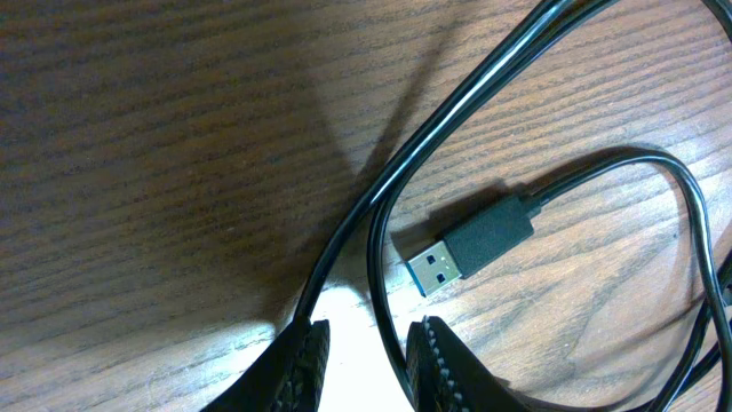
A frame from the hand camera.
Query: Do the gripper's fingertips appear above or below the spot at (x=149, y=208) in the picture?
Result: below
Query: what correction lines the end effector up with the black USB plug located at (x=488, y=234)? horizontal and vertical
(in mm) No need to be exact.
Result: right by 37 mm and up by 16 mm
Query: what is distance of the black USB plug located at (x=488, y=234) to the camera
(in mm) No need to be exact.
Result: 111 mm
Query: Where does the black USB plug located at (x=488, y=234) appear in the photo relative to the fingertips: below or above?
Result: above
